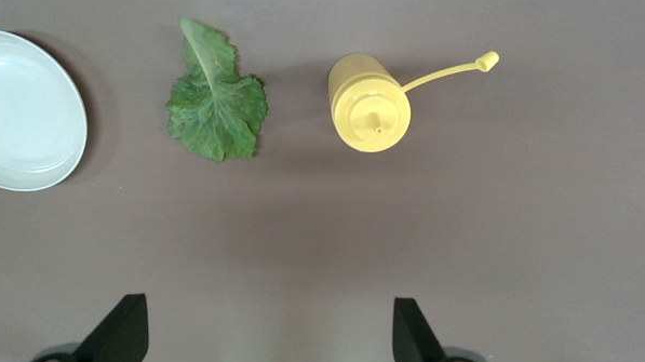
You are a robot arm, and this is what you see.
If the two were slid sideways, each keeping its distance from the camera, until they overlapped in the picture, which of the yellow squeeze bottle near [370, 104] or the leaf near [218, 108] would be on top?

the yellow squeeze bottle

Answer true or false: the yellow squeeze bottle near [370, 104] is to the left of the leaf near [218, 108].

false

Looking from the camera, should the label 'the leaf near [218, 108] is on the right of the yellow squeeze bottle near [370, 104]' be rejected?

yes

